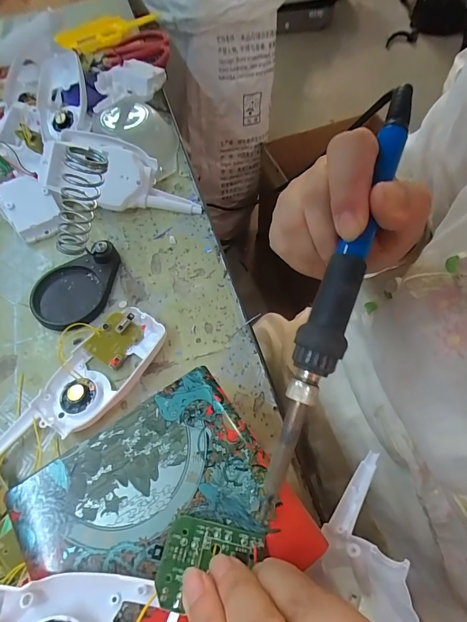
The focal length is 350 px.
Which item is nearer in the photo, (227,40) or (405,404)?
(405,404)

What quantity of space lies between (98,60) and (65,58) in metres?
0.121

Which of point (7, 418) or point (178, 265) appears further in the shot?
point (178, 265)

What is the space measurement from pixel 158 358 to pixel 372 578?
0.205 m

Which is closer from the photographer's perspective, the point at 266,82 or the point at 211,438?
the point at 211,438

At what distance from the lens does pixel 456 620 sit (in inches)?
10.64

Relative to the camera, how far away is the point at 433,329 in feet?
0.734

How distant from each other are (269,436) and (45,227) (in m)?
0.304

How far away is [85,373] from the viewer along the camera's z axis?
0.955ft

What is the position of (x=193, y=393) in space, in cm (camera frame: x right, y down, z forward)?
(-2.2, 4.5, 19.1)

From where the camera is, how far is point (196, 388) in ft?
0.634

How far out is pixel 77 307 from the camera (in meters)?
0.323

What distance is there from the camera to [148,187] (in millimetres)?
372

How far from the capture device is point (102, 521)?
16.4cm

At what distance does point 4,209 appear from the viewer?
1.200 feet

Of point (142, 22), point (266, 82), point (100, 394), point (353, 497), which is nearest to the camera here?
point (353, 497)

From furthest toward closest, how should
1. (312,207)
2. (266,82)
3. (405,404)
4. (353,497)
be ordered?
(266,82), (405,404), (353,497), (312,207)

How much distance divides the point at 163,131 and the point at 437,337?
378 millimetres

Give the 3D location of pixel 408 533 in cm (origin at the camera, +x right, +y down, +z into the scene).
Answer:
(13.7, 17.5, 27.6)

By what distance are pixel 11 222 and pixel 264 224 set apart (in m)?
0.862

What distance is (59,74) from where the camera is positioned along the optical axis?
43.3 cm

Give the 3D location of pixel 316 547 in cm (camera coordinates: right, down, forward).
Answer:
(3.7, 10.7, 15.9)

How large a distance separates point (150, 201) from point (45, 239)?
0.385ft
